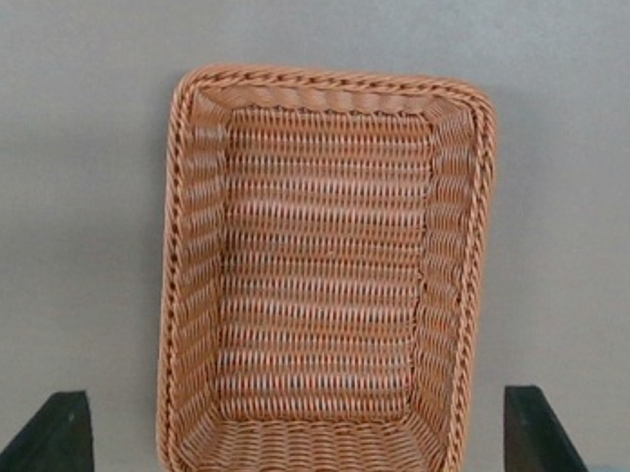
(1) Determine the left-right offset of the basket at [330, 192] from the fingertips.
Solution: 0.3 cm to the right
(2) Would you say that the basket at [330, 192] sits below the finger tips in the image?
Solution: no
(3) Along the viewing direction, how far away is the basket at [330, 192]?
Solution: 58.8 cm
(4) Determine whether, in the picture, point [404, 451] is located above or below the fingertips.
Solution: below
